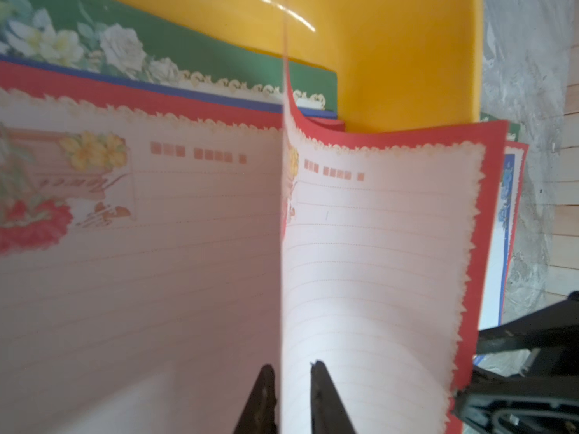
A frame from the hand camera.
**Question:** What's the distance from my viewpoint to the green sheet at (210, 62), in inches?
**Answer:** Its depth is about 4.1 in.

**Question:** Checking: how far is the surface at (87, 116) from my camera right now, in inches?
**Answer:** 3.3 in or so.

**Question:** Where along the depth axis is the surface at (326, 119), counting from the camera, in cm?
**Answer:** Around 13.6 cm.

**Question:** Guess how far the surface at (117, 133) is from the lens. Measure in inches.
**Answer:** 3.5 in from the camera.

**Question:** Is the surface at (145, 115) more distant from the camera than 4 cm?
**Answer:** yes

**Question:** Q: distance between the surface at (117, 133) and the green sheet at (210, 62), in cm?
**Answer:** Roughly 4.3 cm.

